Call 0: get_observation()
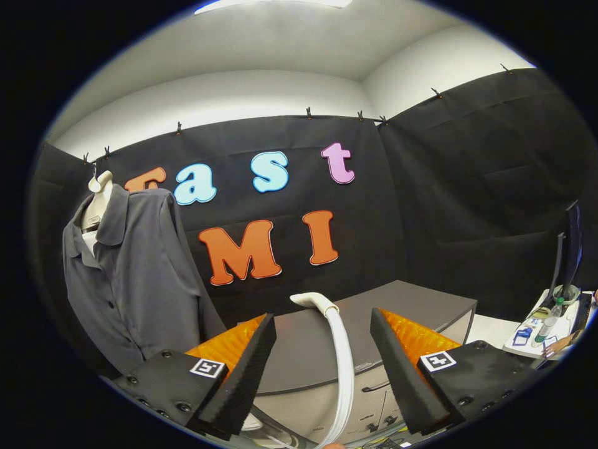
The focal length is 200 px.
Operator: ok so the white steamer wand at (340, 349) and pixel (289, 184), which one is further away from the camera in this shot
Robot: Pixel (289, 184).
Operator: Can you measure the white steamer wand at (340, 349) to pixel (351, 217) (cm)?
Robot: 99.4 cm.
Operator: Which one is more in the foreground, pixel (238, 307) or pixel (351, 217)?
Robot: Pixel (238, 307).
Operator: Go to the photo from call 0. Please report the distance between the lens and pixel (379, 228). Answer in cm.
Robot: 121.9 cm.
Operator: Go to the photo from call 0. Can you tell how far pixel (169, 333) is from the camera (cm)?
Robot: 26.0 cm.
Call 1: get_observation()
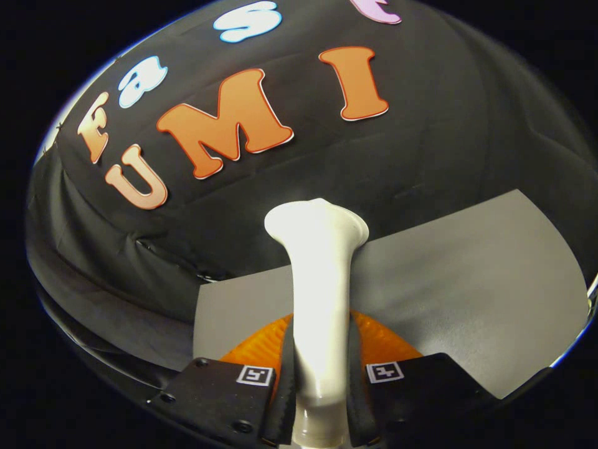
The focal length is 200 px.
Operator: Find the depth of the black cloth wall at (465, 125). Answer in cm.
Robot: 51.6 cm.
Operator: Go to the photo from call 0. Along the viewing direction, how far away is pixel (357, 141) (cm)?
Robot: 127.2 cm.
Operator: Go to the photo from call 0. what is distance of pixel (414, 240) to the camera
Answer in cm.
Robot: 115.5 cm.
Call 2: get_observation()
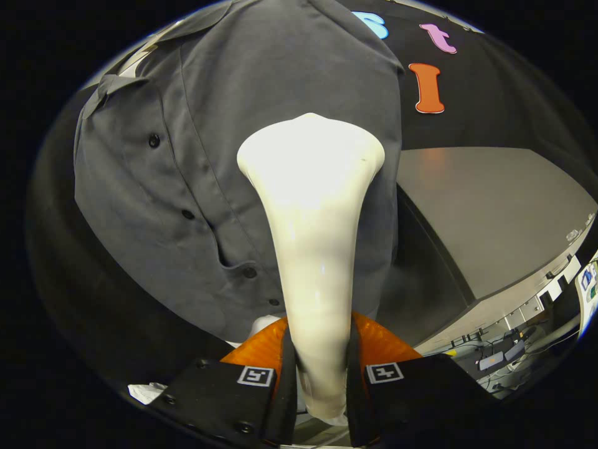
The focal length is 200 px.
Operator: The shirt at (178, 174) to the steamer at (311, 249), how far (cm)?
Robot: 15.8 cm.
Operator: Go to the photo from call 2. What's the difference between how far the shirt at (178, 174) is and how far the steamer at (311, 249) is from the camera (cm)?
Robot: 6.7 cm.
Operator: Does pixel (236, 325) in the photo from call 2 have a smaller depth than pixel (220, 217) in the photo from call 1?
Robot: Yep.
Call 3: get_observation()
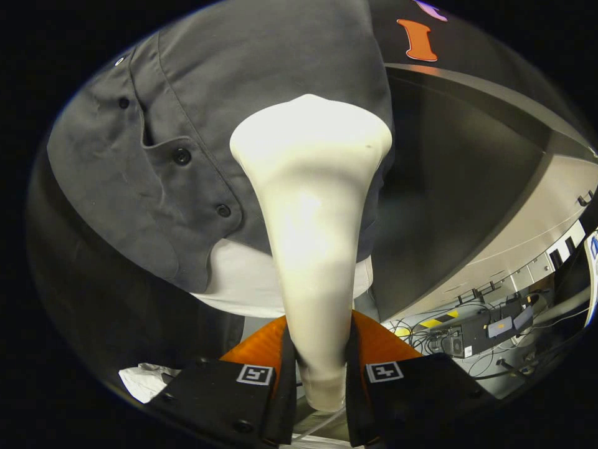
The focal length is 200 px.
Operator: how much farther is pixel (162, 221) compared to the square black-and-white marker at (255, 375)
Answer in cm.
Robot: 15.0 cm.
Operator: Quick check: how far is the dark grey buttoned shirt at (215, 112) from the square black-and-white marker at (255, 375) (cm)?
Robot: 17.6 cm.
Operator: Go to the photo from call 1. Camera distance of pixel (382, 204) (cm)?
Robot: 85.4 cm.
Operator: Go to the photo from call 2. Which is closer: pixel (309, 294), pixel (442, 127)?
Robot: Pixel (309, 294).
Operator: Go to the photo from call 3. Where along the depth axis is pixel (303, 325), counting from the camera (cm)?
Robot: 8.9 cm.
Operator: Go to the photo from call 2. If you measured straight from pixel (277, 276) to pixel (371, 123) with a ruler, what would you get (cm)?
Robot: 20.9 cm.
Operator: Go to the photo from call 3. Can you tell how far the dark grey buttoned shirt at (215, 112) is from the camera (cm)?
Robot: 11.9 cm.
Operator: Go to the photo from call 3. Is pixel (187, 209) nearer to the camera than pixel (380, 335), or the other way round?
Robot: Pixel (380, 335).
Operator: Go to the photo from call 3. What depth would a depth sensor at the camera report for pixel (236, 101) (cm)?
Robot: 11.5 cm.
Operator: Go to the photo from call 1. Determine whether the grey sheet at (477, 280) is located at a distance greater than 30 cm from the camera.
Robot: Nope.
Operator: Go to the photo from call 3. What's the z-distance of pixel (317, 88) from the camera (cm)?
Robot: 10.8 cm.
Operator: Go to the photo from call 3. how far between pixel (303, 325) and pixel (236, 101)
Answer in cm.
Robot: 16.5 cm.
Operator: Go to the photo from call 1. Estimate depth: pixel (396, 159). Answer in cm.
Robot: 69.5 cm.
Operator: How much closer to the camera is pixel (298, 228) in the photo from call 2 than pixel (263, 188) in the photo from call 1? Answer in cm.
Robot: 65.4 cm.
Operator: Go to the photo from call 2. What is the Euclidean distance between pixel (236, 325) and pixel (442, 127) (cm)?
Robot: 117.6 cm.
